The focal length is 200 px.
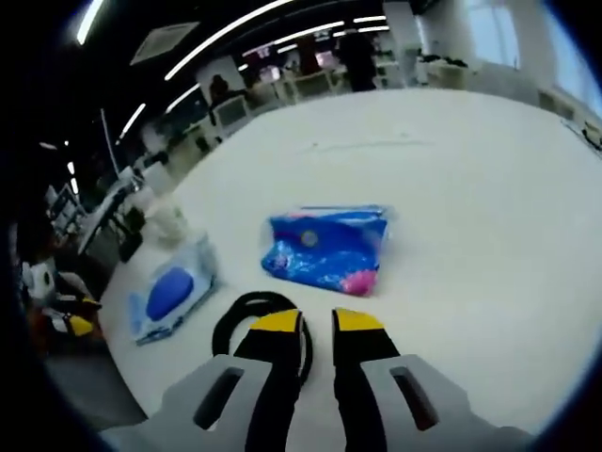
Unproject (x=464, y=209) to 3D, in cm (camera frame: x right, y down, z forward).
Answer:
(18.9, -1.3, 19.2)

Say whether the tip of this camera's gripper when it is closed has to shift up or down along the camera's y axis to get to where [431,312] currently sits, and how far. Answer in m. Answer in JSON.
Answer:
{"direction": "down", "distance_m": 0.023}

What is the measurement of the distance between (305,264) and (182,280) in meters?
0.179

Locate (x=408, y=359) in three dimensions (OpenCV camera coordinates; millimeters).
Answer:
(37, 52, 55)

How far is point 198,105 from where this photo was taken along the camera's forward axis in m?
3.389

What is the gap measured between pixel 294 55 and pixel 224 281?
12.650 ft

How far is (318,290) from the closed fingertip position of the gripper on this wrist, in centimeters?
6.1

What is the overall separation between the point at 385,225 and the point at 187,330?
0.258 m

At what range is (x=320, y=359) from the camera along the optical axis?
13.8 cm

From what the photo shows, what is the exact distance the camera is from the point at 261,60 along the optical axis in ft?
8.487

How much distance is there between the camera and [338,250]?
0.662ft

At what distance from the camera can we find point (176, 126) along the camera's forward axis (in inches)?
134.80

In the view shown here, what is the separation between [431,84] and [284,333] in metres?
3.513

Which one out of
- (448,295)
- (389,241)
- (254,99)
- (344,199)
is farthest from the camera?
(254,99)

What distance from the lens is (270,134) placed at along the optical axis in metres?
0.619

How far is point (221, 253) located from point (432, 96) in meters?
0.832

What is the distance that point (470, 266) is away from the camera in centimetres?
14.6

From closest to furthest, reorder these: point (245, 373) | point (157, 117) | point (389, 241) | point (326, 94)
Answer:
point (245, 373) < point (389, 241) < point (326, 94) < point (157, 117)

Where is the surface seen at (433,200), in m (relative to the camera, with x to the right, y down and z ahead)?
(0.157, -0.026, 0.220)

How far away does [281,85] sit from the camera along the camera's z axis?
2.804m

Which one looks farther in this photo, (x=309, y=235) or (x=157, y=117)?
(x=157, y=117)

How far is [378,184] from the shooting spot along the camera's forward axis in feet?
0.893

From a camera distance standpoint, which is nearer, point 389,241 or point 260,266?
point 389,241

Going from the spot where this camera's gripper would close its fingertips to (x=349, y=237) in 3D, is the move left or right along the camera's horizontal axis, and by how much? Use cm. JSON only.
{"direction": "right", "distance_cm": 2.8}

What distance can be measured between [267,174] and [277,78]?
3.508m

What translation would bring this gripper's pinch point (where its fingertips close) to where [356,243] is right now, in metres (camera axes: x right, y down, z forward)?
(0.034, -0.033, 0.064)
